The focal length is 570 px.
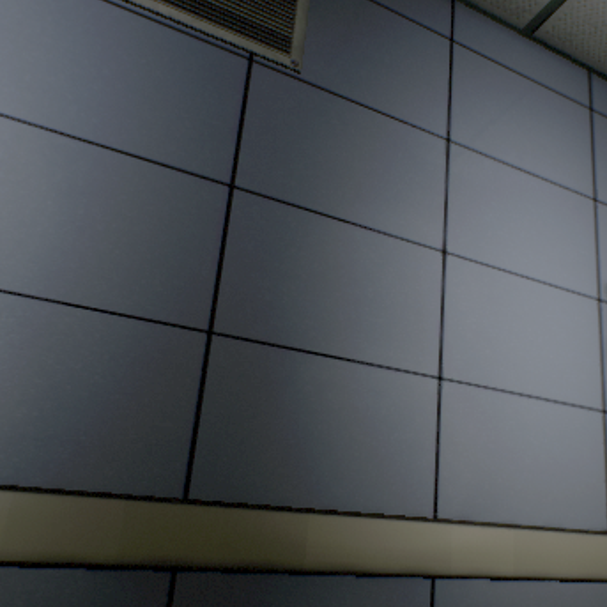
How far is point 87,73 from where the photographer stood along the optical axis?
70.7 inches

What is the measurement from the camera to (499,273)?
219 centimetres

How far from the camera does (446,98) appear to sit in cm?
234

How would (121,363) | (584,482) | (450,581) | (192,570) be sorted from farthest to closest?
1. (584,482)
2. (450,581)
3. (121,363)
4. (192,570)

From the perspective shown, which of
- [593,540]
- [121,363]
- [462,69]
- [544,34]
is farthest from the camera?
[544,34]

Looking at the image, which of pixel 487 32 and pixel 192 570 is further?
pixel 487 32

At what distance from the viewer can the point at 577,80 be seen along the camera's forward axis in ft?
8.92

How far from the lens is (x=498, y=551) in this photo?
178 cm

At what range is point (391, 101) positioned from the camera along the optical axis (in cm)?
222

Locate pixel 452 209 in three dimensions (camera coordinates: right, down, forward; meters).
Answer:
(0.58, -0.36, 2.19)

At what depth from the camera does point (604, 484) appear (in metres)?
2.09

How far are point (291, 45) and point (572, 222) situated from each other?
1.38m

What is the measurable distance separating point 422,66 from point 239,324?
1.36 meters

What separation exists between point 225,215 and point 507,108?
4.64ft

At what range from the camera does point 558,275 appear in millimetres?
2312

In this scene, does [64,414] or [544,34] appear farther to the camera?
[544,34]

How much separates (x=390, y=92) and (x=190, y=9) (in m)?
0.76

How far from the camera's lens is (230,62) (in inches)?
78.6

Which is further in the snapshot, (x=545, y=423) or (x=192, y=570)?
(x=545, y=423)

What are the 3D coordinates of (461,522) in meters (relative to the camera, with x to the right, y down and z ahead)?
(0.52, 0.72, 1.76)

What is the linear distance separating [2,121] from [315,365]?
110 centimetres

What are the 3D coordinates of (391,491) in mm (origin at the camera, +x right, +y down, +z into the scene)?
(289, 609, 1761)

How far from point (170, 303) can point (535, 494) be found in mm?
1441
